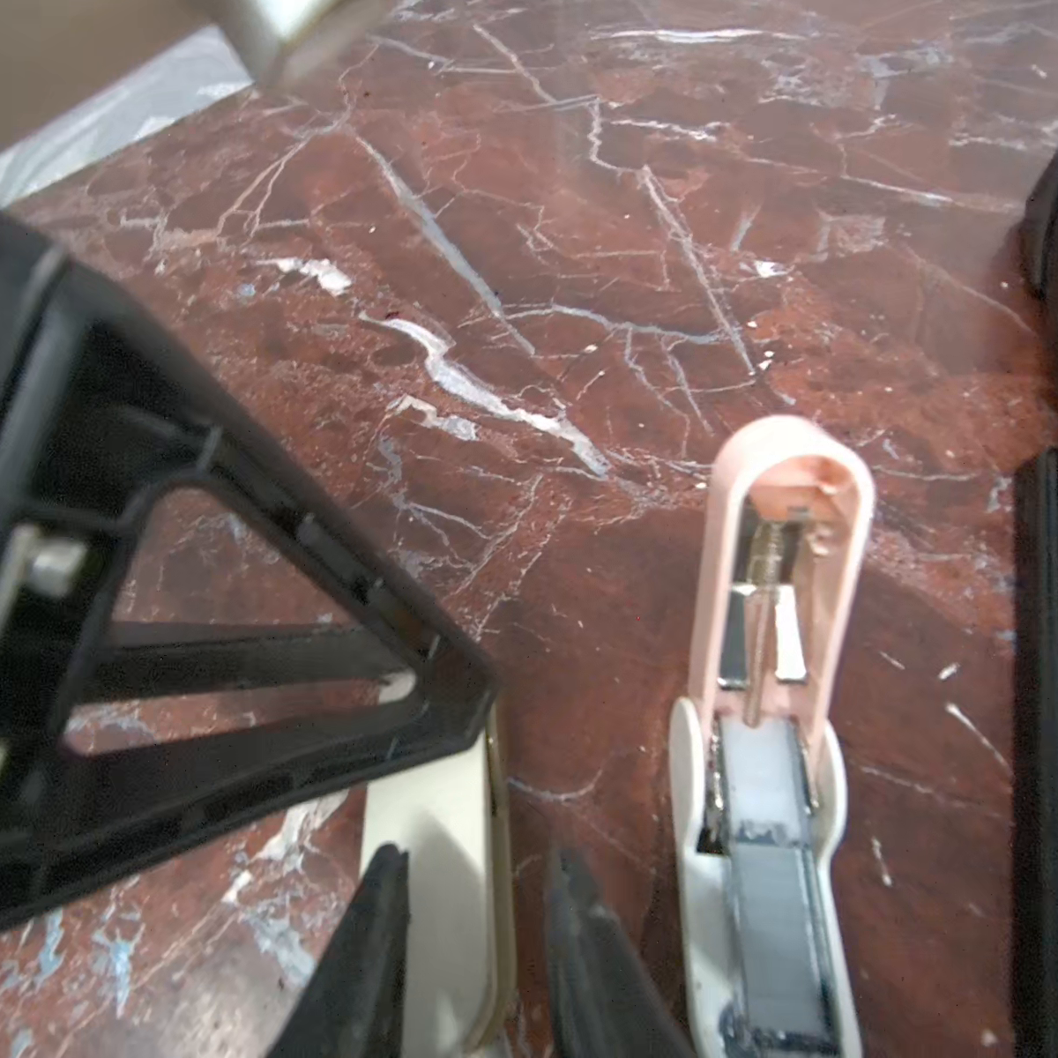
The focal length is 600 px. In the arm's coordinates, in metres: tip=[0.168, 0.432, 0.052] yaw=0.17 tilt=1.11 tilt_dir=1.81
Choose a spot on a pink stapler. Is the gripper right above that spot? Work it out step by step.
Pink stapler: pixel (781, 567)
Where the gripper would land: (466, 877)
Offset right in the image ≈ 0.059 m
Offset up in the image ≈ 0.044 m
Image right, in the arm's axes = (cos(yaw), sin(yaw)) = (cos(0.17), sin(0.17)) = (0.986, 0.169)
Image up, in the arm's axes = (-sin(yaw), cos(yaw)) = (-0.169, 0.986)
Move = offset right × image right + offset up × image up = 0.059 × (0.986, 0.169) + 0.044 × (-0.169, 0.986) = (0.051, 0.053) m
Target = tip + move = (0.168, 0.432) + (0.051, 0.053) = (0.219, 0.485) m
Distance to move = √(0.051² + 0.053²) = 0.074 m
Lined up (within 0.02 m)? 0.074 ≥ 0.02, so no
